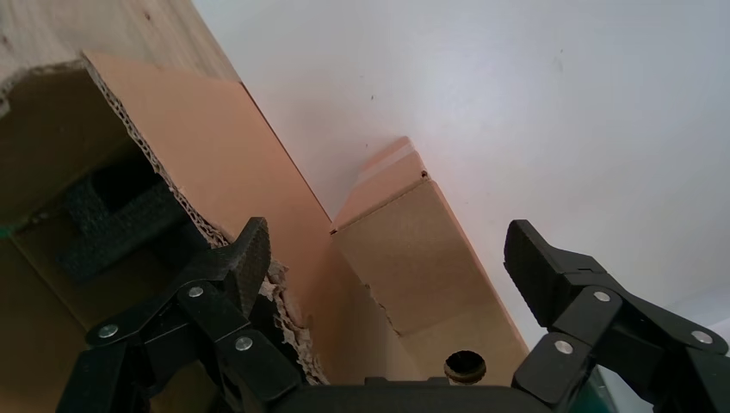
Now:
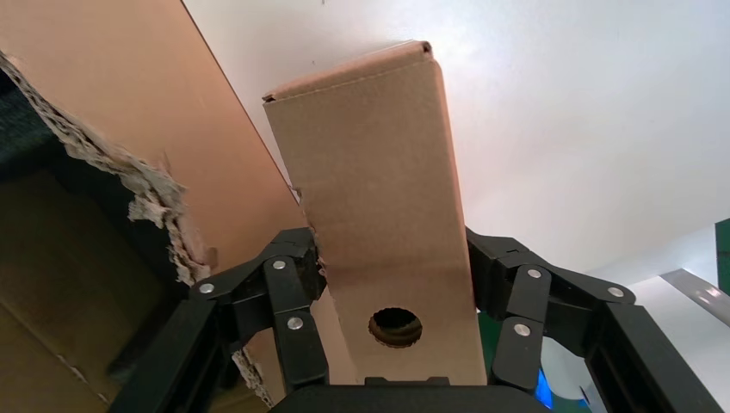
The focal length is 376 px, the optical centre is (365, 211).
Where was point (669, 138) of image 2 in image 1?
[707, 178]
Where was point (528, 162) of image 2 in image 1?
[569, 212]
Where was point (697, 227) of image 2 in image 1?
out of view
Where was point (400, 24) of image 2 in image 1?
[440, 109]
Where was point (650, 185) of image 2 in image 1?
[697, 224]
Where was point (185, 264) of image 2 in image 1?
[290, 328]
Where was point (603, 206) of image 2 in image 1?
[650, 247]
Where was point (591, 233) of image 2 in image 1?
[644, 274]
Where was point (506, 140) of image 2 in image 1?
[545, 195]
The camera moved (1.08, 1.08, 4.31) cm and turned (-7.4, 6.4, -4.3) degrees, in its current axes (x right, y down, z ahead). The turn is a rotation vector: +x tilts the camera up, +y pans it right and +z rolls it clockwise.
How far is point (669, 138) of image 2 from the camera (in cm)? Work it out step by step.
Same point in image 1: (707, 178)
Lens distortion: small
With the camera's turn undone = (707, 178) rotated by (7.4, -6.4, 4.3) degrees = (644, 156)
Shift in x = 644 − 669 = -25 px
Pixels from centre = 644 − 365 = 279 px
Depth = (focal length × move right − pixels from centre × move ahead) / shift = (376 × 1.08 − 279 × 4.31) / (-25) = (406.08 − 1202.49) / (-25) = -796.41 / (-25) = 31.9 cm
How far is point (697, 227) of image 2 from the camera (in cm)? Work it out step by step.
Same point in image 1: out of view, so can't triangulate
Estimated depth ≈ 36.9 cm
